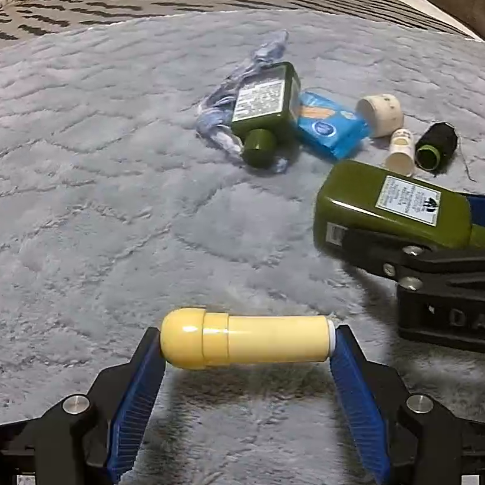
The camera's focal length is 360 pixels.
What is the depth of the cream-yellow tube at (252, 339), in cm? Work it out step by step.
Physical size ≈ 5.6 cm
Edges: (159, 339), (335, 339)
Size in the image = 335 - 159 = 176 px
Distance from the camera = focal length · physical size / size in the image = 360 · 5.6 / 176 = 11.5 cm
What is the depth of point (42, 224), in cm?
18.9
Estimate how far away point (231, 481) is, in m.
0.110
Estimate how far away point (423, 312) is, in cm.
10.3
